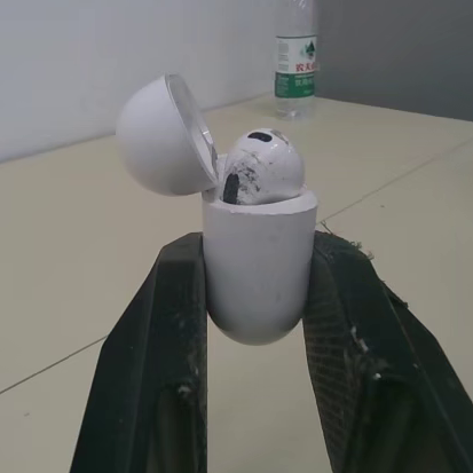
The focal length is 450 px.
Would a 30 mm slot accommodate the lid at pixel <160, 135> widthwise? Yes or no?
Answer: yes
Estimate the real-world distance between the lid at pixel <160, 135> and the earbud case at pixel <259, 267>. Measure in millimeters. Reply in plain English.
Answer: As the crow flies, the lid at pixel <160, 135> to the earbud case at pixel <259, 267> is 27 mm.
Please tell me the depth of the lid at pixel <160, 135> as seen from the camera. Measure in millimeters. Reply in plain English.
Answer: Seen from the camera, the lid at pixel <160, 135> lies at a depth of 72 mm.
